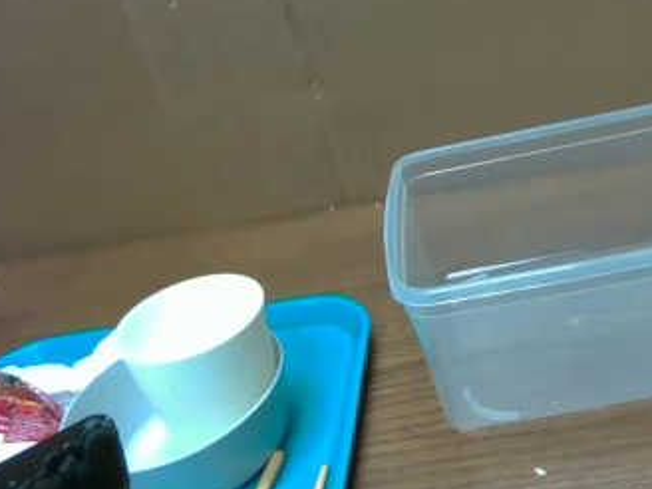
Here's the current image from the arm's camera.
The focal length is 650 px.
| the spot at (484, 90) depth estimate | 22.5in |
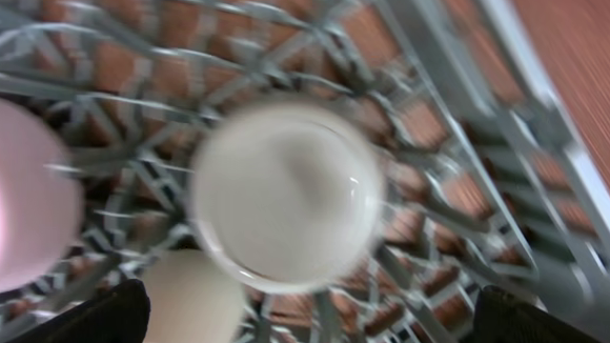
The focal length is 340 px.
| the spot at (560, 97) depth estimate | 10.7in |
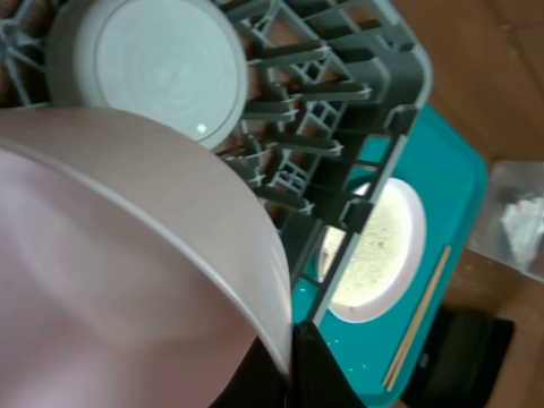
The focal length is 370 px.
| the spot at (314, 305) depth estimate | 12.1in |
